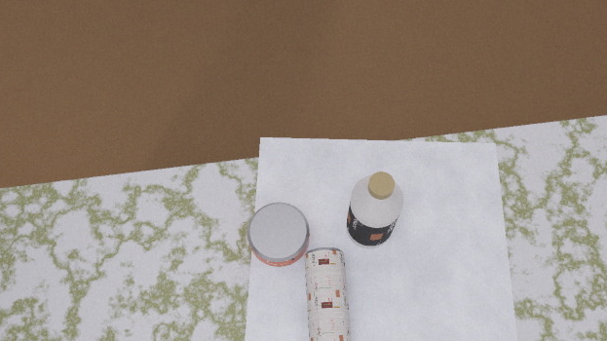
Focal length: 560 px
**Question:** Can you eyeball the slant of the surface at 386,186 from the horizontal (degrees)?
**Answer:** 1

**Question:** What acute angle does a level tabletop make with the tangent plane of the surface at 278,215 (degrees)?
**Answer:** 0

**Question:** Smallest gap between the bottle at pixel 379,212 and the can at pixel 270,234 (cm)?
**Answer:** 5.3

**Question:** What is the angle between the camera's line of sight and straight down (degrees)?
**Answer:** 23

